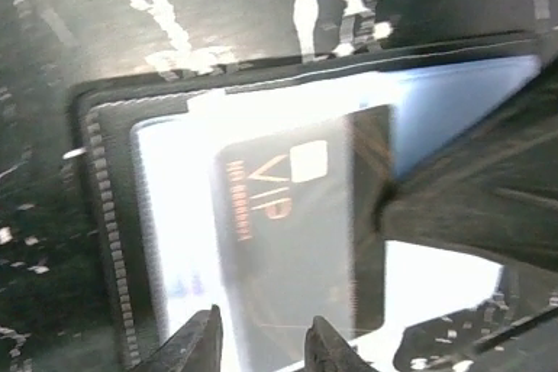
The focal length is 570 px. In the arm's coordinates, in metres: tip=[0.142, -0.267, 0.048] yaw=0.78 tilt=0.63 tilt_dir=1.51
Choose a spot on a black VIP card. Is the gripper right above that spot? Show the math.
Black VIP card: at (299, 191)
Spot straight below the gripper: (224, 286)
Gap right in the image ≈ 0.023 m
Gap up in the image ≈ 0.026 m
Image right, in the arm's axes = (cos(yaw), sin(yaw)) = (cos(0.78), sin(0.78)) = (0.711, 0.703)
Image up, in the arm's axes = (-sin(yaw), cos(yaw)) = (-0.703, 0.711)
Move = gap right × image right + gap up × image up = 0.023 × (0.711, 0.703) + 0.026 × (-0.703, 0.711) = (-0.002, 0.035) m
Target = tip + move = (0.142, -0.267) + (-0.002, 0.035) = (0.140, -0.232) m
Length of the move = √((-0.002)² + 0.035²) = 0.035 m
Lined up (within 0.02 m)? 0.035 ≥ 0.02, so no
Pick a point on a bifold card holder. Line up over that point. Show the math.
Bifold card holder: at (238, 184)
Spot straight below the gripper: (224, 286)
Gap right in the image ≈ 0.005 m
Gap up in the image ≈ 0.031 m
Image right, in the arm's axes = (cos(yaw), sin(yaw)) = (cos(0.78), sin(0.78)) = (0.711, 0.703)
Image up, in the arm's axes = (-sin(yaw), cos(yaw)) = (-0.703, 0.711)
Move = gap right × image right + gap up × image up = 0.005 × (0.711, 0.703) + 0.031 × (-0.703, 0.711) = (-0.018, 0.026) m
Target = tip + move = (0.142, -0.267) + (-0.018, 0.026) = (0.124, -0.241) m
Length of the move = √((-0.018)² + 0.026²) = 0.032 m
Already lined up (within 0.02 m)? 0.032 ≥ 0.02, so no
